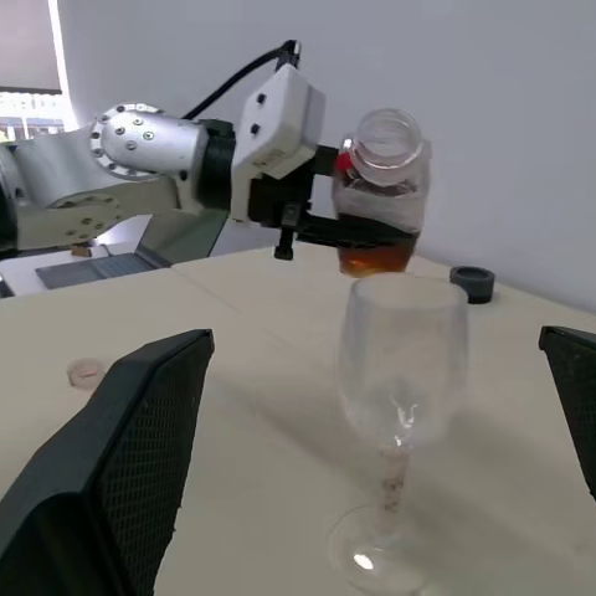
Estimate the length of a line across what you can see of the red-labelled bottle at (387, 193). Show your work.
Physical size ≈ 5.6 cm
Edge pixels: (332, 193), (427, 193)
Apparent size = 427 - 332 = 95 px
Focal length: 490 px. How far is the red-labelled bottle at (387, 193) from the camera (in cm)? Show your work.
Depth = focal length · physical size / apparent size = 490 · 5.6 / 95 = 28.9 cm
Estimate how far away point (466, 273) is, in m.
0.676
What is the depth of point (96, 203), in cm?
28.4
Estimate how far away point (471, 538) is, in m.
0.307
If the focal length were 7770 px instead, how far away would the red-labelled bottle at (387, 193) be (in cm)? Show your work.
Depth = focal length · physical size / apparent size = 7770 · 5.6 / 95 = 458.0 cm
